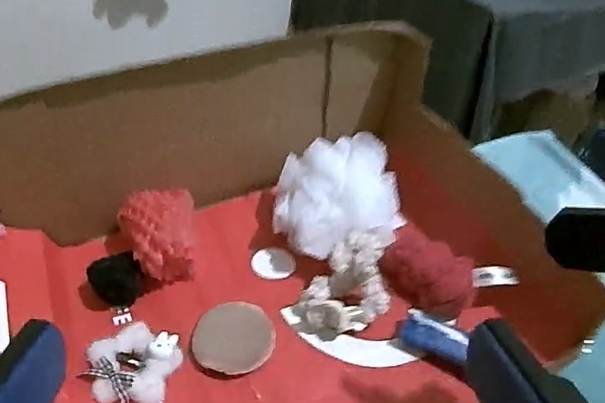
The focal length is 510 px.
I'd like to know the width of the white soft roll at x=335, y=191.
1. 9 centimetres
2. 5 centimetres
Answer: 1.
How far would I have to move to get from the red pouf at x=156, y=221 to the white soft roll at x=335, y=191 in a straight line?
1. 12 centimetres
2. 24 centimetres
Answer: 1.
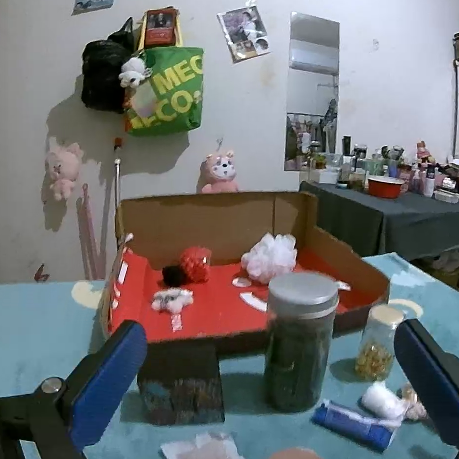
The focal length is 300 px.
I'd like to know the width of the red pompom at x=196, y=259.
1. 3 centimetres
2. 5 centimetres
Answer: 2.
How far would I have to move to get from the small plush toy at x=63, y=161 to the red pompom at x=196, y=259 in a straight line?
1. 105 centimetres
2. 73 centimetres
Answer: 1.
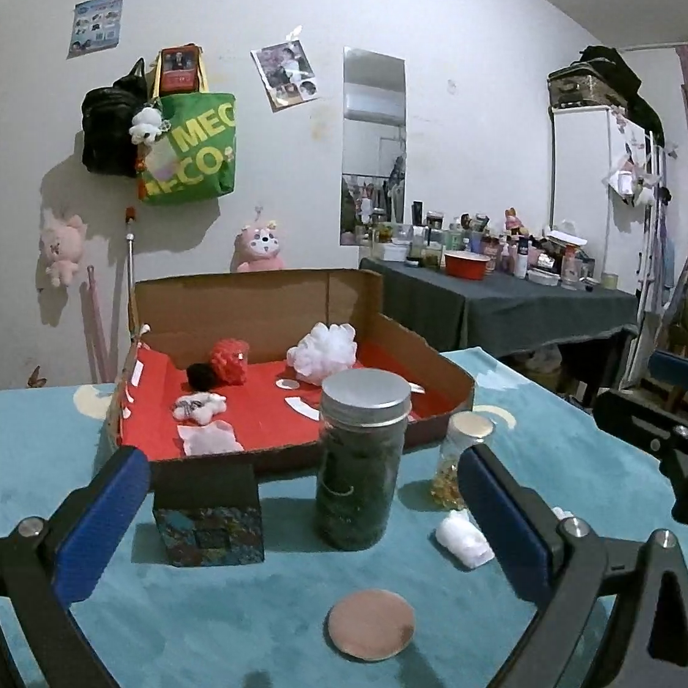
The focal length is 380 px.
I'd like to know the width of the jar lid at x=357, y=397.
1. 11 centimetres
2. 5 centimetres
3. 3 centimetres
4. 21 centimetres
Answer: 2.
How far would I have to move to get from the jar lid at x=357, y=397 to the dark block at x=208, y=503 in a straight line?
1. 11 centimetres
2. 7 centimetres
Answer: 1.
